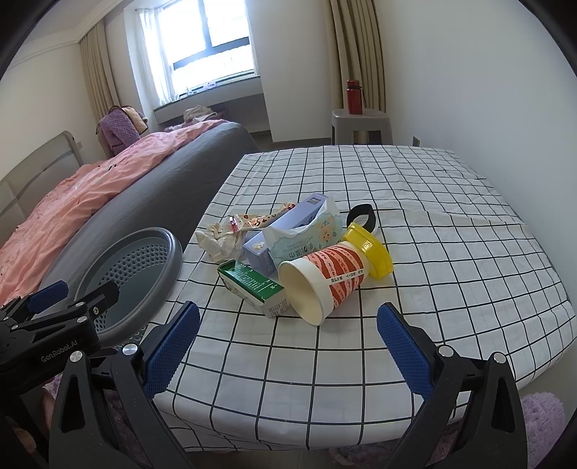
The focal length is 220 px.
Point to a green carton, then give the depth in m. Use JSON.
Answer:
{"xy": [252, 284], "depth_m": 0.226}

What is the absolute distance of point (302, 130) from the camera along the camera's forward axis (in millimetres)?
1917

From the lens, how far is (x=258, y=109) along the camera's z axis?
214.0 cm

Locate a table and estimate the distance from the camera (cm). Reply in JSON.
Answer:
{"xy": [432, 253], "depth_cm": 27.1}

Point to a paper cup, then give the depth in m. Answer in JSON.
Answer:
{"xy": [324, 277], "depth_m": 0.199}

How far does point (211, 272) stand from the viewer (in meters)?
0.308

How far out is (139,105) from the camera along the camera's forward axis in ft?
5.817

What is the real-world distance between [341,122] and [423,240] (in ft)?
2.772

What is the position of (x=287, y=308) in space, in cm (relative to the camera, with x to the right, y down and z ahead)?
(-0.2, 7.7, 24.9)

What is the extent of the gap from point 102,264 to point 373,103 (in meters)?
1.982

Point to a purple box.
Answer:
[285, 223]

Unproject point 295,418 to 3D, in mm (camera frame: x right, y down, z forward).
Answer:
(6, 157, 152)

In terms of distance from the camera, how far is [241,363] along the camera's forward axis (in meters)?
0.201

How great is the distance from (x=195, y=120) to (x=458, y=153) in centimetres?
223.6

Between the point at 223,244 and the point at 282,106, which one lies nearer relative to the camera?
the point at 223,244

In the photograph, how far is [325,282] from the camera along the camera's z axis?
0.646 feet

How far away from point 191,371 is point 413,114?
4.847ft

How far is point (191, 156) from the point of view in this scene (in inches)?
30.23

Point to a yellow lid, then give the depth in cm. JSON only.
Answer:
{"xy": [371, 249], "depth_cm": 22.1}

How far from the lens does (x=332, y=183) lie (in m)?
0.455

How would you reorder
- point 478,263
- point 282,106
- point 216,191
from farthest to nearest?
1. point 282,106
2. point 216,191
3. point 478,263

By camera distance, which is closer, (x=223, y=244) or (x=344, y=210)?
(x=223, y=244)
